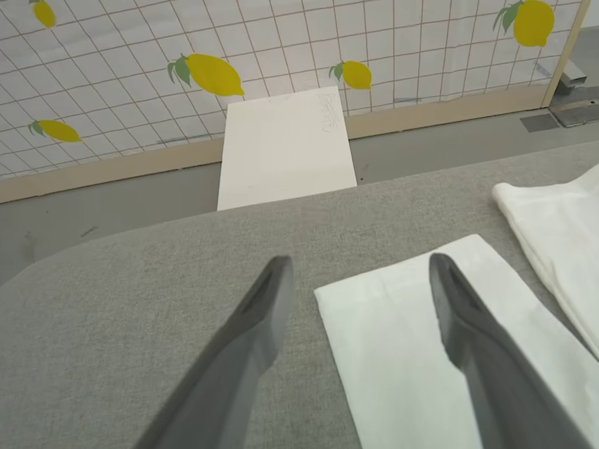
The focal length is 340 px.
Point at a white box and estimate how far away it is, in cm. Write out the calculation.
Location: (285, 148)
Endpoints: (221, 157), (347, 136)
Size in pixels = √((347 - 221)² + (157 - 136)²) = 128 px
Actual size ≈ 21.9 cm
Depth = focal length · actual size / size in pixels = 340 · 21.9 / 128 = 58.2 cm
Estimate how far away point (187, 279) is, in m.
0.21
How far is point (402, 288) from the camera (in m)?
0.19
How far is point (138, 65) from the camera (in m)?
0.58
